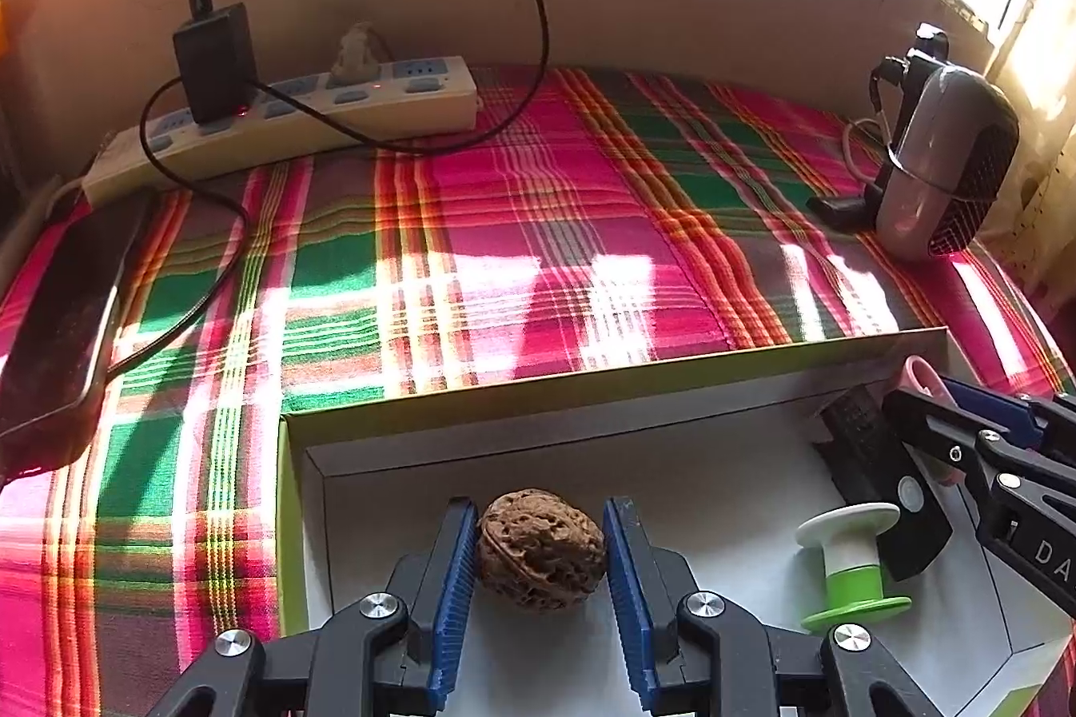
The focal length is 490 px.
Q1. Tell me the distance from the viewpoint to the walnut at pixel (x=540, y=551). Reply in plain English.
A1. Roughly 0.10 m from the viewpoint.

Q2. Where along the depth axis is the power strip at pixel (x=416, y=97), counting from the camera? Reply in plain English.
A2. Around 0.23 m.

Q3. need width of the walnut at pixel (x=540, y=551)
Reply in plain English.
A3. 0.03 m wide.

